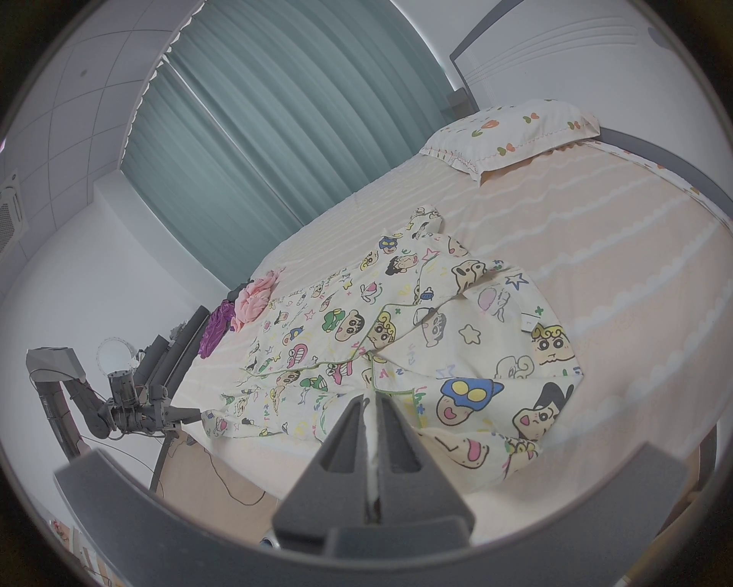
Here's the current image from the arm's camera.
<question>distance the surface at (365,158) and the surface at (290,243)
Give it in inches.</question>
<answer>Roughly 34.0 inches.</answer>
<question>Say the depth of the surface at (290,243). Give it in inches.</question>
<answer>Roughly 51.7 inches.</answer>
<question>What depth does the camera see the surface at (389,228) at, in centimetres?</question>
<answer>Maybe 47.9 centimetres.</answer>
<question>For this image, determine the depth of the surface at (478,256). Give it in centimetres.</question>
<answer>Maybe 24.6 centimetres.</answer>
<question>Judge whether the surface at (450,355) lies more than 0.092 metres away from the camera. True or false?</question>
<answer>True</answer>
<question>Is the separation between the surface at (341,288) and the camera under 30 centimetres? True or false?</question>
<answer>False</answer>
